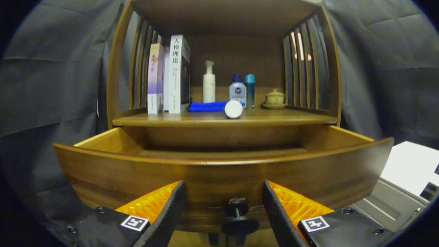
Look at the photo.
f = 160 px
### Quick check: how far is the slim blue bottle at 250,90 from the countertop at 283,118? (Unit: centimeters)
24.9 cm

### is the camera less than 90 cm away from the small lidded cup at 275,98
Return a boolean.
true

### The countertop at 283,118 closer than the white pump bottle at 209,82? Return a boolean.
true

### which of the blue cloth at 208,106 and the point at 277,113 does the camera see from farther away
the blue cloth at 208,106

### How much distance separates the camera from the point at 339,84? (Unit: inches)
11.8 in

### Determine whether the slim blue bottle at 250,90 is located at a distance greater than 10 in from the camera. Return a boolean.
true

